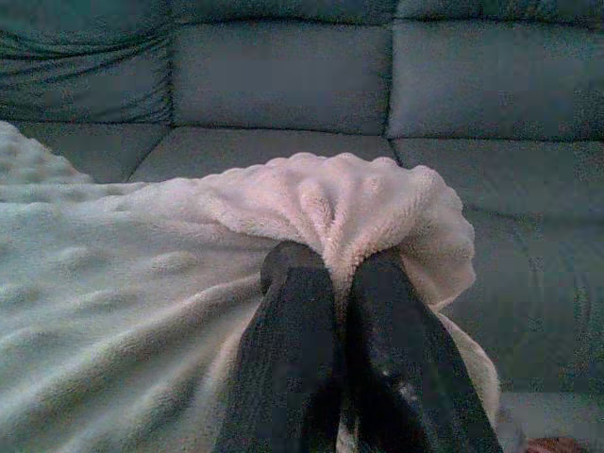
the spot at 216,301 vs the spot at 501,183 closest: the spot at 216,301
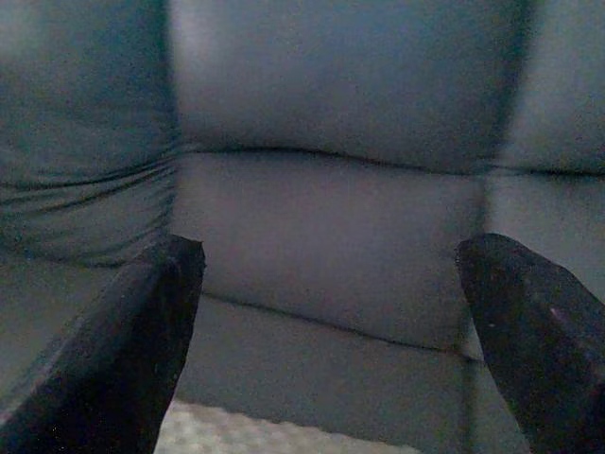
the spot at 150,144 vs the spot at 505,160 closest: the spot at 505,160
